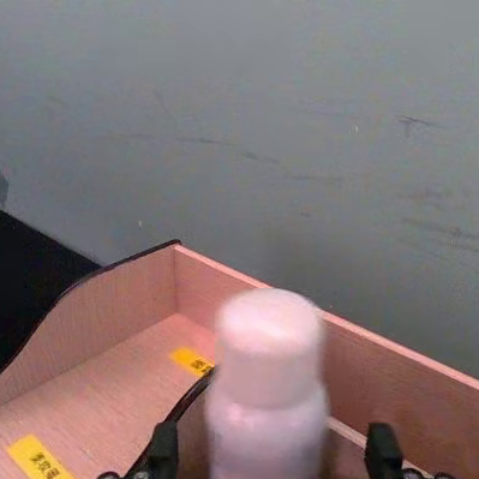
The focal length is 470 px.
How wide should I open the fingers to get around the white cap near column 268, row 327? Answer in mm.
It's about 33 millimeters across.
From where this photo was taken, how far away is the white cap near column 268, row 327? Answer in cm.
Roughly 14.5 centimeters from the viewpoint.
